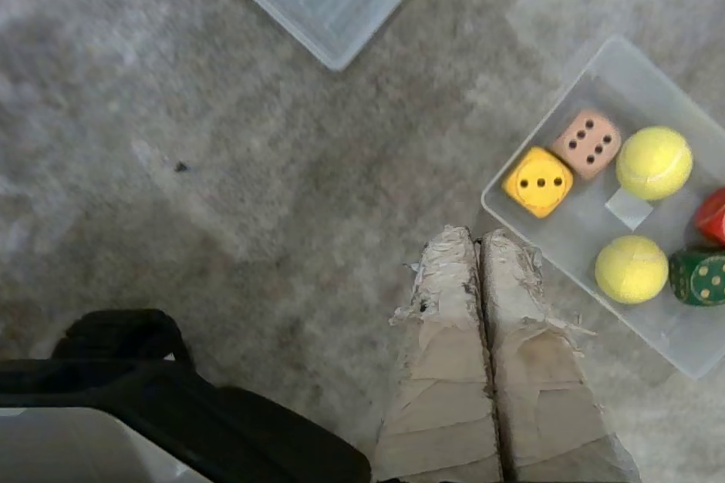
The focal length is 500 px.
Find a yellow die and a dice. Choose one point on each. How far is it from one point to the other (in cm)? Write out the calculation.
Yellow die: at (539, 180), depth: about 44.5 cm
Dice: at (703, 267), depth: about 44.8 cm
Gap in the image plane: about 16.9 cm
Depth gap = 44.8 - 44.5 = 0.3 cm
Straight-line distance = sqrt(gap in the image plane^2 + depth gap^2) = sqrt(16.9^2 + 0.3^2) = 16.9 cm
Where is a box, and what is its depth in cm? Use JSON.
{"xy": [621, 86], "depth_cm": 41.9}
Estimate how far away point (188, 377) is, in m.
0.359
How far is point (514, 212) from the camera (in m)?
0.493
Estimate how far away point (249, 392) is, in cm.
54.3
